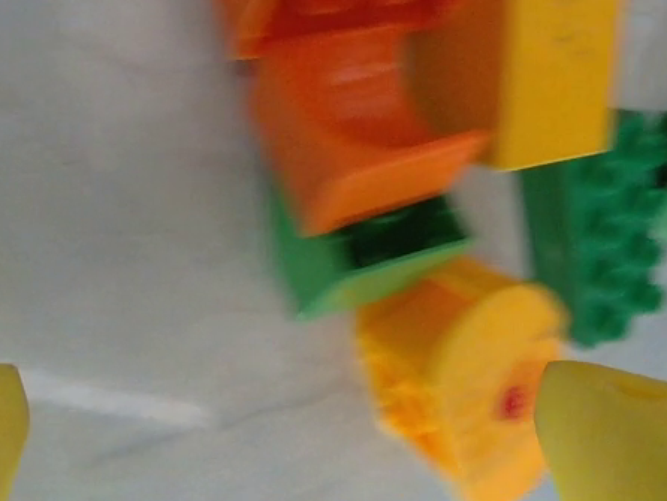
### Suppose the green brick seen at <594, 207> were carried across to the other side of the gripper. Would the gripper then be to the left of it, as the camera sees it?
No

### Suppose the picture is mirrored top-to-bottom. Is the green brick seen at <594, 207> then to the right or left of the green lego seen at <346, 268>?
Right

